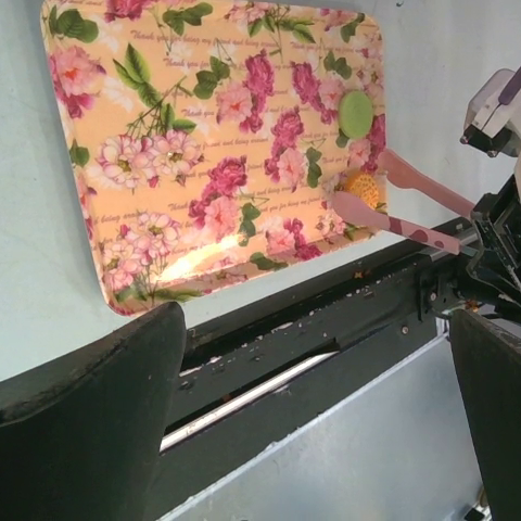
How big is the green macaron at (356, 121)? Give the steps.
Actual span ≈ 4.3 cm
Endpoints: (356, 91), (356, 138)
Span in pixels = 138 − 91 = 47 px
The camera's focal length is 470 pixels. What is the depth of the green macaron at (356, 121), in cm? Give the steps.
Depth = focal length × actual span / span in pixels = 470 × 4.3 / 47 = 43.0 cm
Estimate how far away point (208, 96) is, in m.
0.35
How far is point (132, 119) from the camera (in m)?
0.32
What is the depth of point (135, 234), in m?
0.33
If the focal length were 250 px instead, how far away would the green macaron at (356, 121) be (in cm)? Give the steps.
Depth = focal length × actual span / span in pixels = 250 × 4.3 / 47 = 22.9 cm
